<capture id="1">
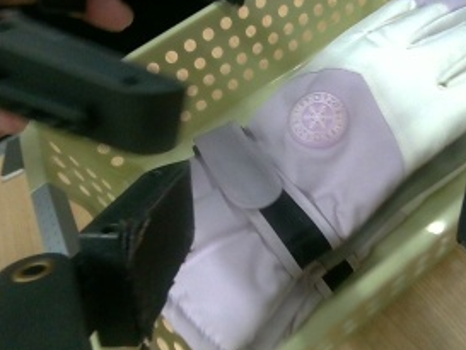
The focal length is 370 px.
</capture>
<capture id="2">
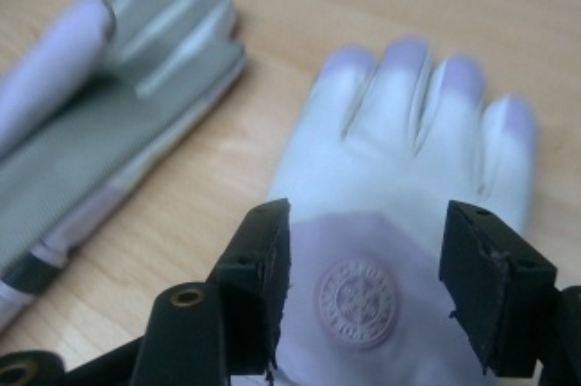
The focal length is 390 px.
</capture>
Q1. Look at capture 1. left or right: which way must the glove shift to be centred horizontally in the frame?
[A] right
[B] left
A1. [B] left

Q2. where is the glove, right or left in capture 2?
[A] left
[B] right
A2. [A] left

